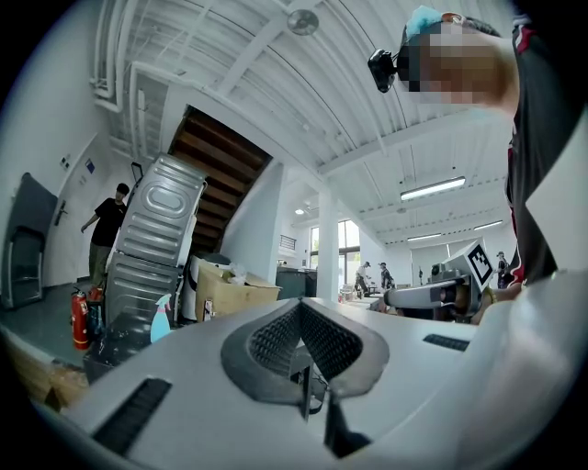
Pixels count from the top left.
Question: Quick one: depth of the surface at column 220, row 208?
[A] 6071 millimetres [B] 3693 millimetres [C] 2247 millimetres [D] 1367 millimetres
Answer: [C] 2247 millimetres

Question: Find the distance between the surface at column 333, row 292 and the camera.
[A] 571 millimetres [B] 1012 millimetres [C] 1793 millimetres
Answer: [C] 1793 millimetres

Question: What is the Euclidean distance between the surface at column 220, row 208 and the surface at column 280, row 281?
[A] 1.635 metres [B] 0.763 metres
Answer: [A] 1.635 metres

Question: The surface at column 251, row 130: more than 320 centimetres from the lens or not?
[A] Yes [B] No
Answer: [B] No

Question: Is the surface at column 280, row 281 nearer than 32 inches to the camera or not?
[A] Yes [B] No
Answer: [B] No

